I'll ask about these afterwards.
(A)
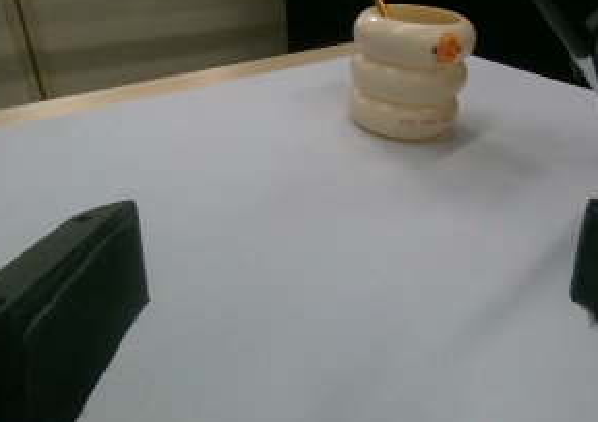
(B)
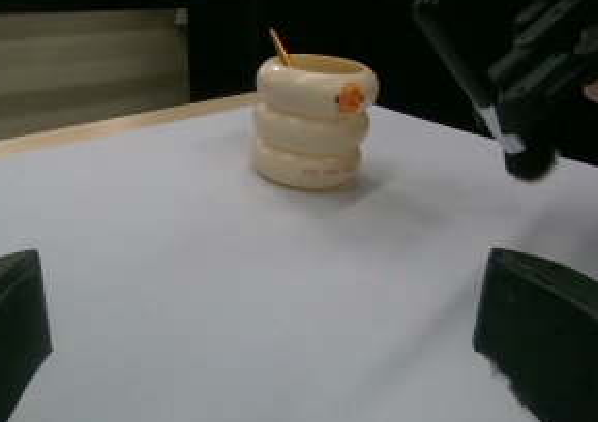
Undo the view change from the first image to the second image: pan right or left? left
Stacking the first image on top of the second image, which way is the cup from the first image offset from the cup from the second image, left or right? right
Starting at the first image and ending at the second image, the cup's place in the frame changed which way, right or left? left
